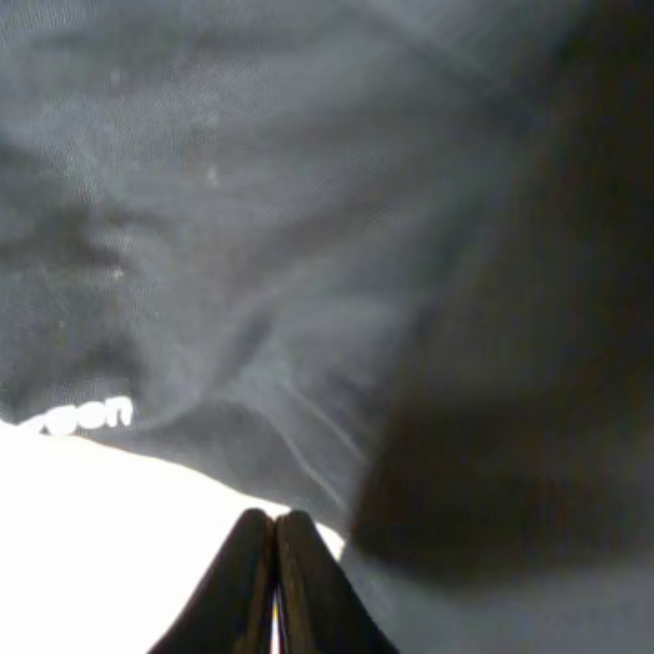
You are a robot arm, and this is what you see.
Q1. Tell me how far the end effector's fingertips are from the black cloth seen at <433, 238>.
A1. approx 2.8 inches

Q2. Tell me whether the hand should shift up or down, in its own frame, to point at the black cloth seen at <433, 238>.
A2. up

